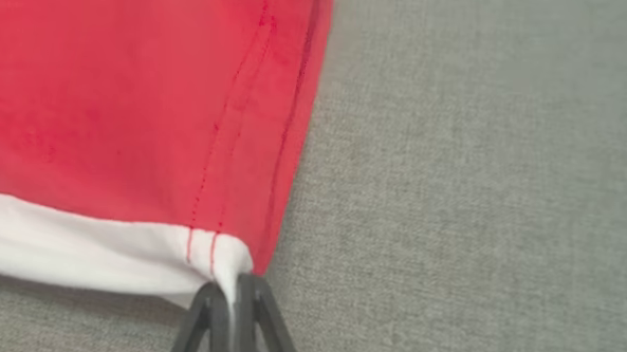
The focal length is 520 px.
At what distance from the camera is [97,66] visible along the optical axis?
0.165 meters

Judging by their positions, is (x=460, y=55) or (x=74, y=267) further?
(x=460, y=55)

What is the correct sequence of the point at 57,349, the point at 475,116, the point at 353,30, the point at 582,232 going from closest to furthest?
the point at 57,349 → the point at 582,232 → the point at 475,116 → the point at 353,30

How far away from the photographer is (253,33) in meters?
0.176

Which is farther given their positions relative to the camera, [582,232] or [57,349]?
[582,232]

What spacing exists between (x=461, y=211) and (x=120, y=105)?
0.101m

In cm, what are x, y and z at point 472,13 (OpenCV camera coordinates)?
(5.1, -5.3, 19.3)

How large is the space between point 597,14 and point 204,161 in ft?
0.459

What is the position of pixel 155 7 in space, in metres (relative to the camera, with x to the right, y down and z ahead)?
(-0.051, -0.054, 0.172)

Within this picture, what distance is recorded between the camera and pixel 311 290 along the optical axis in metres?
0.128

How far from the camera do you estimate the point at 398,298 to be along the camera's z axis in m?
0.127

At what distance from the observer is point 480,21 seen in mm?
190

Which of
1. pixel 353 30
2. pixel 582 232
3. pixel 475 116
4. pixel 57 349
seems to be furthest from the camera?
pixel 353 30

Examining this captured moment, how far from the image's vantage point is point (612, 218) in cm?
14.2

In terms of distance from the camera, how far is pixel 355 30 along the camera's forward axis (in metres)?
0.187

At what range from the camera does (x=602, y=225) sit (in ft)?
0.461

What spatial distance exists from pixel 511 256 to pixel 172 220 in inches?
3.28

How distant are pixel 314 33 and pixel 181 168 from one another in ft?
0.228

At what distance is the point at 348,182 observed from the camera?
0.147 metres

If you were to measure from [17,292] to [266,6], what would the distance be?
4.73 inches

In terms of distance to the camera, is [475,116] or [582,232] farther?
[475,116]

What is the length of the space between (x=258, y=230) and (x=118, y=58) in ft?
0.258

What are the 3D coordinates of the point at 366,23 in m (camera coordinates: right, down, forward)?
(0.017, -0.050, 0.189)
